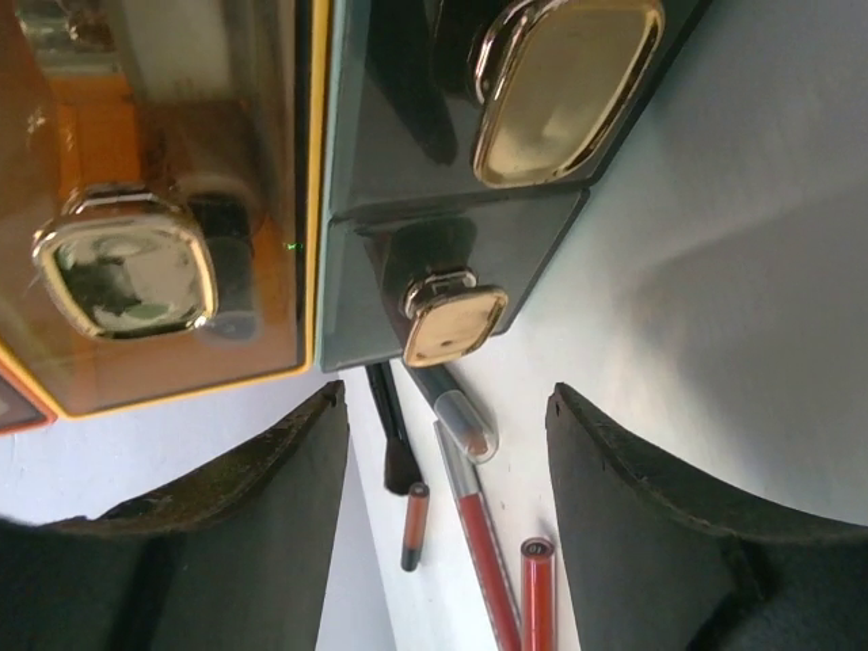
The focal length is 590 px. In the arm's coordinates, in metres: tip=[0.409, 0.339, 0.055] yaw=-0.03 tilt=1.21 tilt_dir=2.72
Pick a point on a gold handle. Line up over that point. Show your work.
Gold handle: at (452, 323)
Going straight down, the gripper lands at: (608, 352)
Error right in the image ≈ -0.019 m
Error up in the image ≈ 0.007 m
Image right, in the arm's axes = (cos(yaw), sin(yaw)) = (cos(-0.03), sin(-0.03)) = (1.000, -0.030)
Image up, in the arm's axes = (-sin(yaw), cos(yaw)) = (0.030, 1.000)
Move = error right · image right + error up · image up = -0.019 · (1.000, -0.030) + 0.007 · (0.030, 1.000) = (-0.019, 0.008) m
New position = tip + move = (0.409, 0.339) + (-0.019, 0.008) = (0.390, 0.347) m
Distance to move = √((-0.019)² + 0.008²) = 0.021 m
Lined up before the move (within 0.02 m)? 0.021 ≥ 0.02, so no
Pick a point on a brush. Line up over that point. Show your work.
Brush: at (389, 436)
Going straight down, the gripper lands at: (608, 352)
Error right in the image ≈ -0.194 m
Error up in the image ≈ -0.180 m
Image right, in the arm's axes = (cos(yaw), sin(yaw)) = (cos(-0.03), sin(-0.03)) = (1.000, -0.030)
Image up, in the arm's axes = (-sin(yaw), cos(yaw)) = (0.030, 1.000)
Move = error right · image right + error up · image up = -0.194 · (1.000, -0.030) + (-0.180) · (0.030, 1.000) = (-0.199, -0.174) m
New position = tip + move = (0.409, 0.339) + (-0.199, -0.174) = (0.210, 0.165) m
Distance to move = √((-0.199)² + (-0.174)²) = 0.264 m
Lined up before the move (within 0.02 m)? 0.264 ≥ 0.02, so no
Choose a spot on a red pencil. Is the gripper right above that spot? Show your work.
Red pencil: at (484, 543)
Going straight down, the gripper lands at: (608, 352)
Error right in the image ≈ -0.054 m
Error up in the image ≈ -0.138 m
Image right, in the arm's axes = (cos(yaw), sin(yaw)) = (cos(-0.03), sin(-0.03)) = (1.000, -0.030)
Image up, in the arm's axes = (-sin(yaw), cos(yaw)) = (0.030, 1.000)
Move = error right · image right + error up · image up = -0.054 · (1.000, -0.030) + (-0.138) · (0.030, 1.000) = (-0.058, -0.136) m
New position = tip + move = (0.409, 0.339) + (-0.058, -0.136) = (0.351, 0.203) m
Distance to move = √((-0.058)² + (-0.136)²) = 0.148 m
Lined up (within 0.02 m)? 0.148 ≥ 0.02, so no
